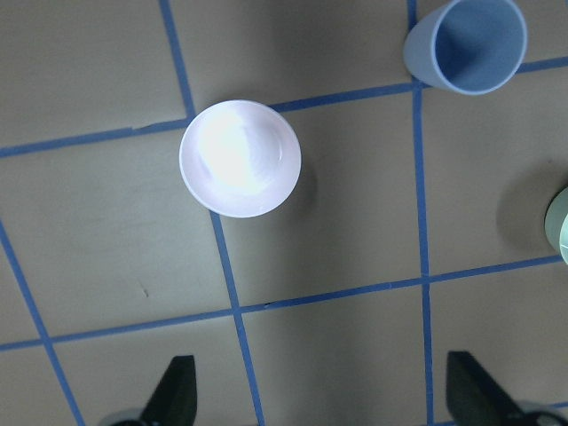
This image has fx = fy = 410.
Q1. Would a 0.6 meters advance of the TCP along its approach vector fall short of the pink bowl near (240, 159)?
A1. Nope

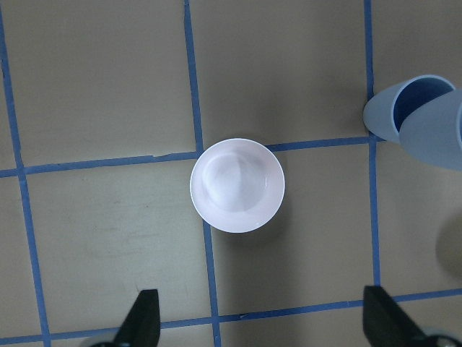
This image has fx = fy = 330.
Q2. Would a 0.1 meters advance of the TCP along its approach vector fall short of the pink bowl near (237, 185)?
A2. Yep

